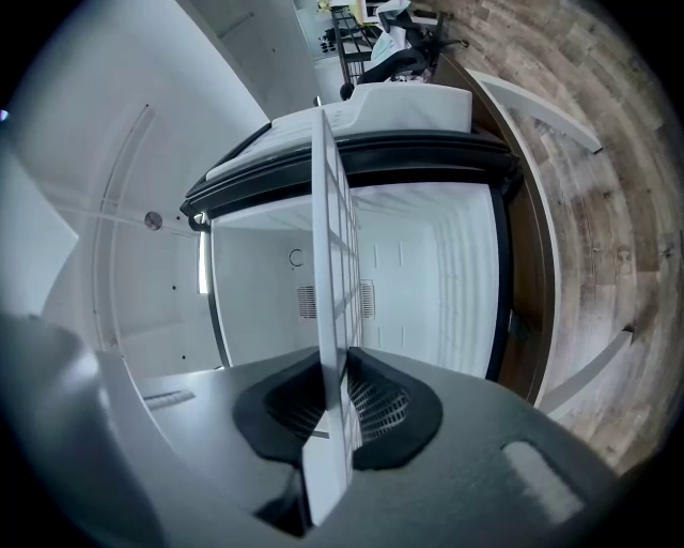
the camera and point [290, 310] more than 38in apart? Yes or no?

No

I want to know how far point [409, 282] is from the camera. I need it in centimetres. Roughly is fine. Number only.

36

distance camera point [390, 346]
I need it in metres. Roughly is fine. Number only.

0.38

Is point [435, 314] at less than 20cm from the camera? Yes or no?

No

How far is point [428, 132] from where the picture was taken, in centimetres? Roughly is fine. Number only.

12

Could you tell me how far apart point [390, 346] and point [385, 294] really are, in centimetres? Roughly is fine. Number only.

14

